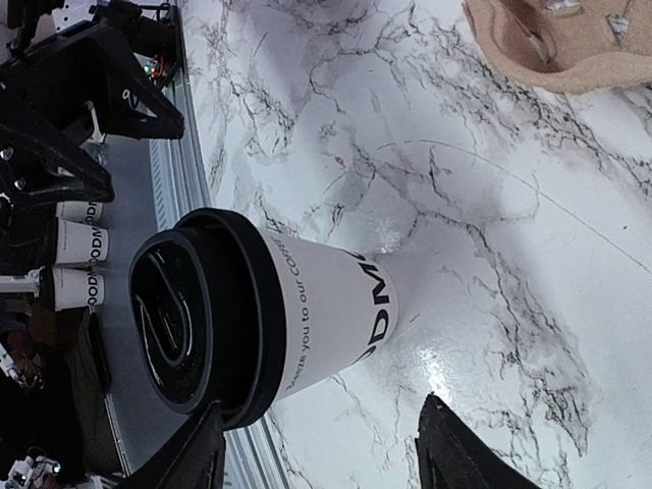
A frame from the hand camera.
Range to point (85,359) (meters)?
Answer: 0.778 m or so.
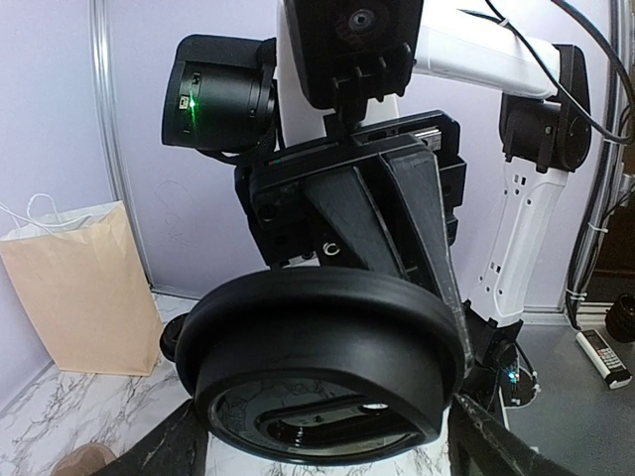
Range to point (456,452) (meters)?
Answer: 0.081 m or so.
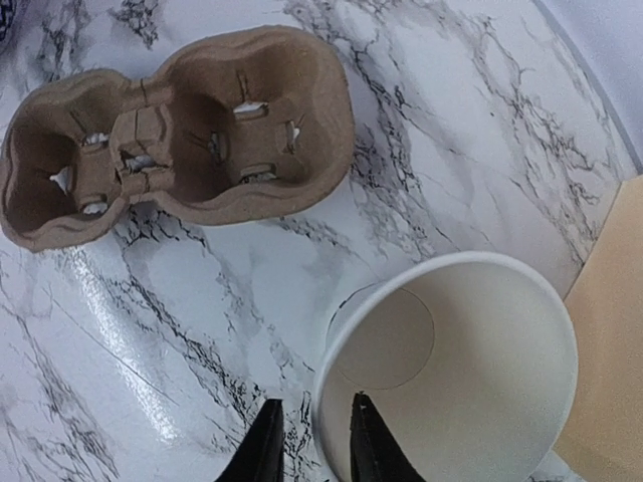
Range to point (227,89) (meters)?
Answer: 0.185 m or so.
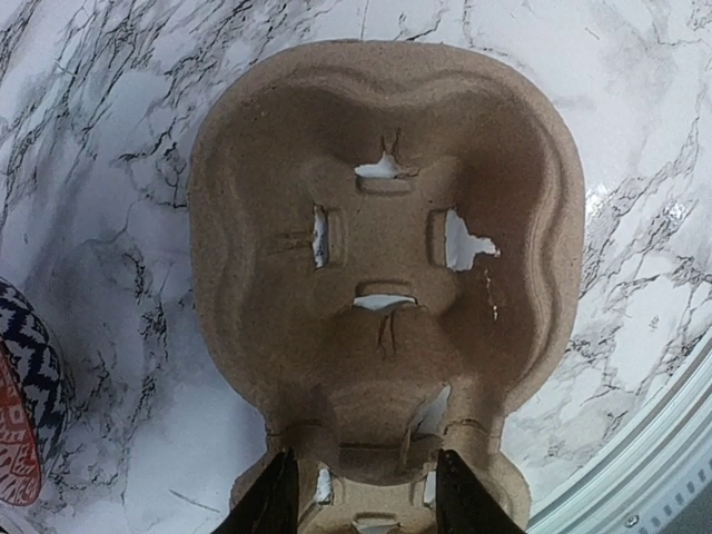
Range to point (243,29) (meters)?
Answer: 0.121 m or so.
